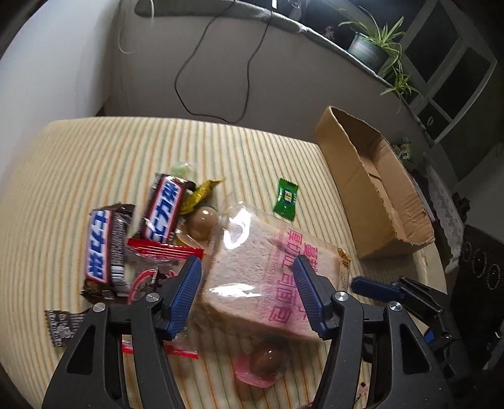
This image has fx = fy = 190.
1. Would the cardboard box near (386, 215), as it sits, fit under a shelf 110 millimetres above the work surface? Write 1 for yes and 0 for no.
1
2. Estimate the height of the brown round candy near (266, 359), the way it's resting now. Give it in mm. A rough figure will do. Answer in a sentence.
It stands 15 millimetres high.
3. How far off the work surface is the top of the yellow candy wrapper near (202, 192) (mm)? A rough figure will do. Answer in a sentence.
Its top is 21 millimetres up.
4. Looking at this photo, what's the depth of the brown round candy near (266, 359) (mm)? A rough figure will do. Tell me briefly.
Maybe 105 millimetres.
